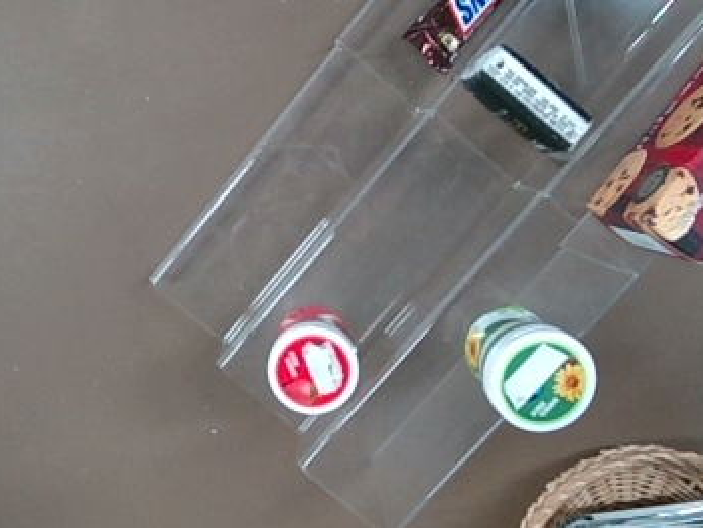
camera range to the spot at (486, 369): 41.9 centimeters
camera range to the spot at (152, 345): 63.0 centimeters
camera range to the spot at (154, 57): 59.8 centimeters
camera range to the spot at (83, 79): 59.8 centimeters
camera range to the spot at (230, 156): 61.2 centimeters
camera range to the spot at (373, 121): 61.3 centimeters
